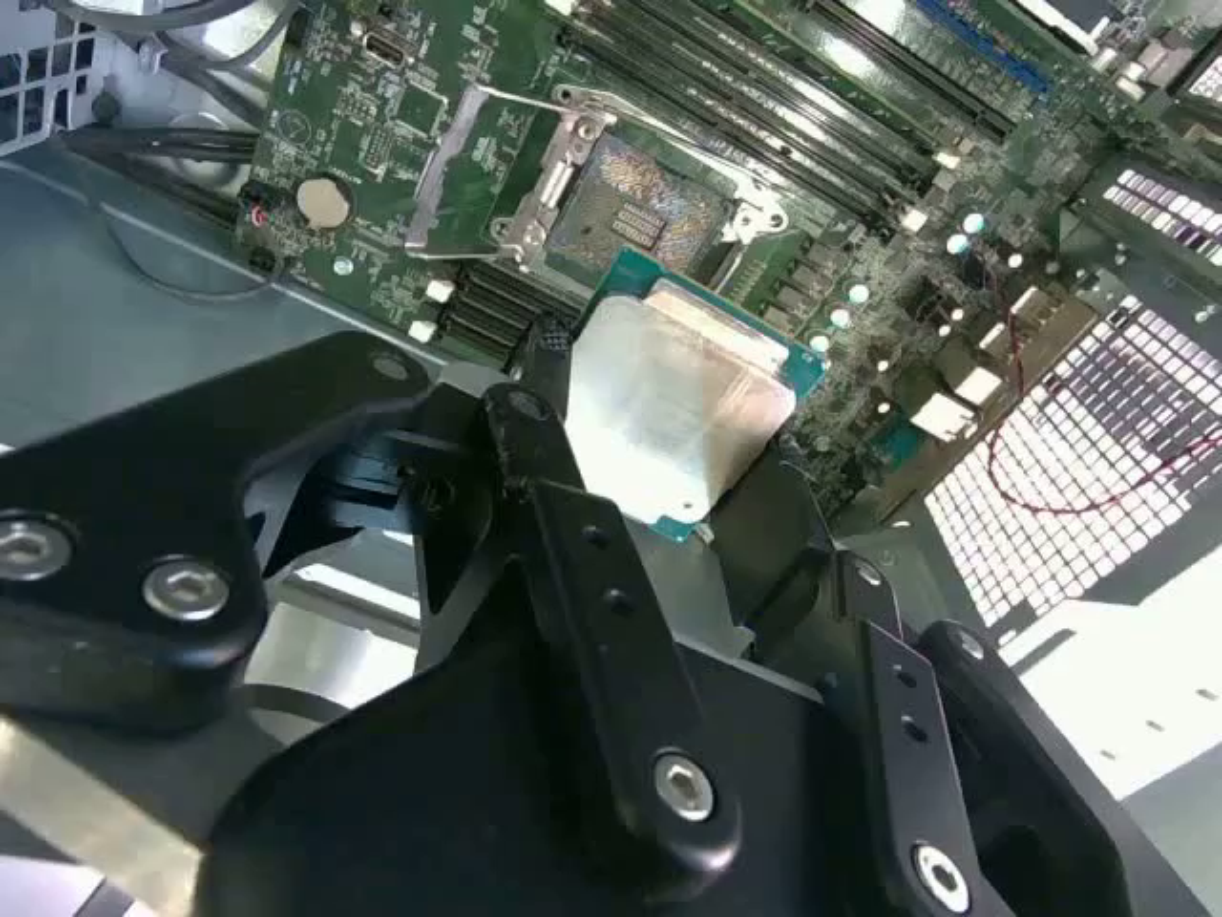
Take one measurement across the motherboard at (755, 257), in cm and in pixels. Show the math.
Actual size: about 33.2 cm
Endpoints: (251, 257), (1075, 257)
Size in pixels = 1075 - 251 = 824 px
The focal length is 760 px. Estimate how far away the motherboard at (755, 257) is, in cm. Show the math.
Depth = focal length * actual size / size in pixels = 760 * 33.2 / 824 = 30.6 cm
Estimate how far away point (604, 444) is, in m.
0.146
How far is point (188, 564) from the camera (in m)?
0.062
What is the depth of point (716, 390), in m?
0.141
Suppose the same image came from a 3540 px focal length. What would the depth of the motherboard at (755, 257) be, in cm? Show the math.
Depth = focal length * actual size / size in pixels = 3540 * 33.2 / 824 = 142.6 cm
